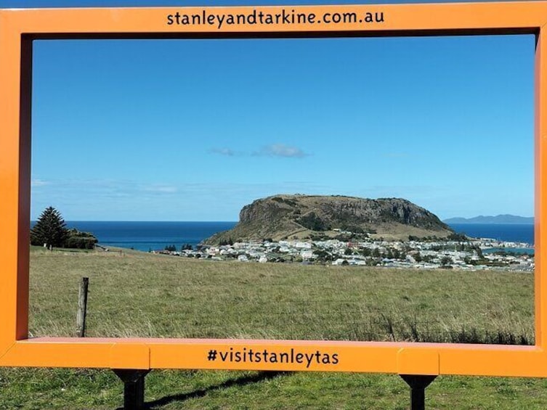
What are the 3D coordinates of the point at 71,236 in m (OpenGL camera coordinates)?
(-15.44, -2.45, -44.90)

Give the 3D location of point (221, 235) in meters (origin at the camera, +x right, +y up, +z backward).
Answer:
(-0.66, -0.39, -7.40)

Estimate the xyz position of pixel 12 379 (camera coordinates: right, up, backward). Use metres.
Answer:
(-3.21, -2.16, -7.23)

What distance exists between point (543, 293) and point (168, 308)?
44.8ft

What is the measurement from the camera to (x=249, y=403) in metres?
6.57

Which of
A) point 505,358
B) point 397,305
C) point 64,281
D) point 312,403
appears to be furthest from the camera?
point 64,281

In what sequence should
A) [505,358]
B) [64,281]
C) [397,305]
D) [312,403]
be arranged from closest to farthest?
1. [505,358]
2. [312,403]
3. [397,305]
4. [64,281]

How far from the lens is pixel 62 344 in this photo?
4.48 metres

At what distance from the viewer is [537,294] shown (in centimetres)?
431

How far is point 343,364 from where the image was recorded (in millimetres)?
4292

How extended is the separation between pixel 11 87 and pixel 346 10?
2.63 meters

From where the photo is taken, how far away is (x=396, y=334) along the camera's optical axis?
10.3 m

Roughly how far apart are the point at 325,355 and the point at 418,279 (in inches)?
840

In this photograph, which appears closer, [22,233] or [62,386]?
[22,233]

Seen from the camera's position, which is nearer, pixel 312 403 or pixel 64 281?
pixel 312 403

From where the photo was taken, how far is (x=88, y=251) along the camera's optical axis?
4771 centimetres

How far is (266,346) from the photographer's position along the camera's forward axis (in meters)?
4.37

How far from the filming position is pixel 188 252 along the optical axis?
11289 millimetres

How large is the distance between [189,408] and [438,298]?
13.4 metres

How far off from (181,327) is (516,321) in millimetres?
7127

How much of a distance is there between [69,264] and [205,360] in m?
32.7

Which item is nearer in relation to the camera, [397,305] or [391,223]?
[391,223]

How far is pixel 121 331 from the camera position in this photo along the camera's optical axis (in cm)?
937
